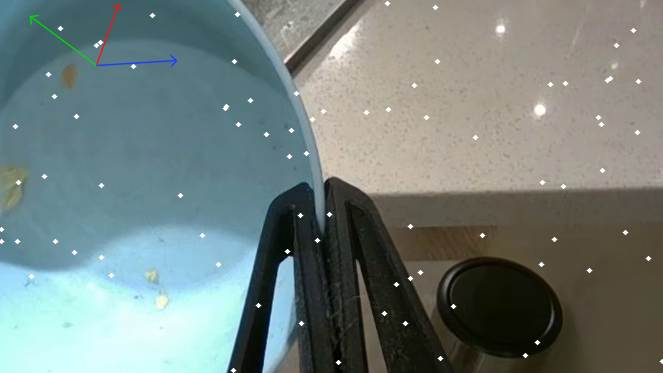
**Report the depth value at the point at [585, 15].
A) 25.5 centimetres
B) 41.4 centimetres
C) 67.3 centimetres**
C) 67.3 centimetres

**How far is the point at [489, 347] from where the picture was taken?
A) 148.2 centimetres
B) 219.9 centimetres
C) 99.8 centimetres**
C) 99.8 centimetres

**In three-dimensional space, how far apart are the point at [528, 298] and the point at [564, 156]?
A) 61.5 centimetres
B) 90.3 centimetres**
A) 61.5 centimetres

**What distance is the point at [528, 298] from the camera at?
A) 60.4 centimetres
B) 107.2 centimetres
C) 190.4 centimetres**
B) 107.2 centimetres

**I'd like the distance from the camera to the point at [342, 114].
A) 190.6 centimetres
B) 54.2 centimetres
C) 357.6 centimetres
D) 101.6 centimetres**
B) 54.2 centimetres

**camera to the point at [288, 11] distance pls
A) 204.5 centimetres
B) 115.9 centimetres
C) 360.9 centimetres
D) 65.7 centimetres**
D) 65.7 centimetres

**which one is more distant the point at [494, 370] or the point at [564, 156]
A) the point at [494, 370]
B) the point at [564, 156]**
A) the point at [494, 370]

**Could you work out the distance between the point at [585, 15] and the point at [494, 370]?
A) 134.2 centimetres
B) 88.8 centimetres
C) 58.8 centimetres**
C) 58.8 centimetres

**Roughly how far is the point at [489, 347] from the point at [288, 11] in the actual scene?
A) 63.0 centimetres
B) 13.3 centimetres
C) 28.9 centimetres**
A) 63.0 centimetres

